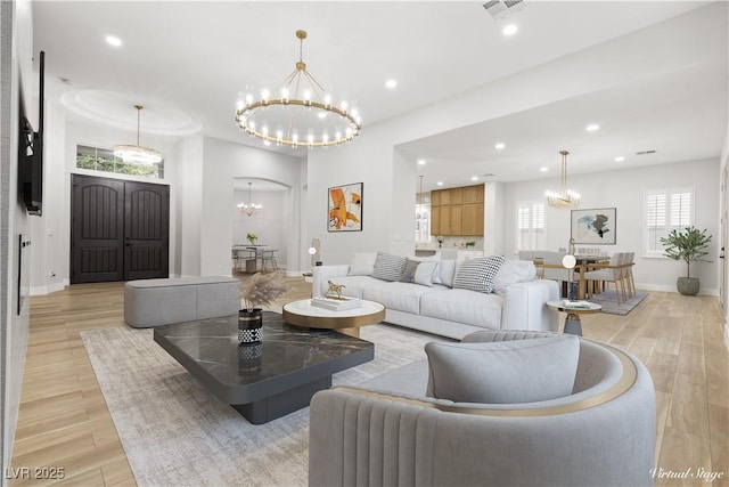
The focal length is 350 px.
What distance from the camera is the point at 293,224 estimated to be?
30.9 feet

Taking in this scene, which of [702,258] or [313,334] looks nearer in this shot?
[313,334]

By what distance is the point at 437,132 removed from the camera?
536 cm

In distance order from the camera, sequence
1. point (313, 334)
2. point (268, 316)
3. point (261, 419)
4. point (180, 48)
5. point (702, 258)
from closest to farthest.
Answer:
point (261, 419) → point (313, 334) → point (268, 316) → point (180, 48) → point (702, 258)

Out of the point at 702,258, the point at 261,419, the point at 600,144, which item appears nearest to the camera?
the point at 261,419

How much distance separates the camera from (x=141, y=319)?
3818 millimetres

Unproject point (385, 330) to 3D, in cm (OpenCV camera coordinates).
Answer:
(24, 98, 403)

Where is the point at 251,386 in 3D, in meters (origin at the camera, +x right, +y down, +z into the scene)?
(-0.53, 0.66, 1.65)

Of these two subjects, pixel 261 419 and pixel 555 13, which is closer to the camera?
pixel 261 419

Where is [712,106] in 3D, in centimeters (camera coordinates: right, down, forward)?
(423, -166, 430)

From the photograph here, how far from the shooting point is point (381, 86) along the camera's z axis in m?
4.88

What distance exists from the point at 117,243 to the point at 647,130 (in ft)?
32.7

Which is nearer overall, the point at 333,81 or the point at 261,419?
the point at 261,419

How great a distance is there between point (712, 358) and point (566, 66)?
128 inches

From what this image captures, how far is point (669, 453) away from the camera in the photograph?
1775mm

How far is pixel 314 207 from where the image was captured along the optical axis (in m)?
7.59

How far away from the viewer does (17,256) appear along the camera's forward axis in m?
1.61

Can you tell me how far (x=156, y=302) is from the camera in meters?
3.88

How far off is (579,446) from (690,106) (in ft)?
17.8

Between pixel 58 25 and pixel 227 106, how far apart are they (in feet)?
7.60

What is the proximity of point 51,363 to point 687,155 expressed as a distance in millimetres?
10017

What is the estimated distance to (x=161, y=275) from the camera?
8312mm

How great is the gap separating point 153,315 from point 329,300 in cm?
223
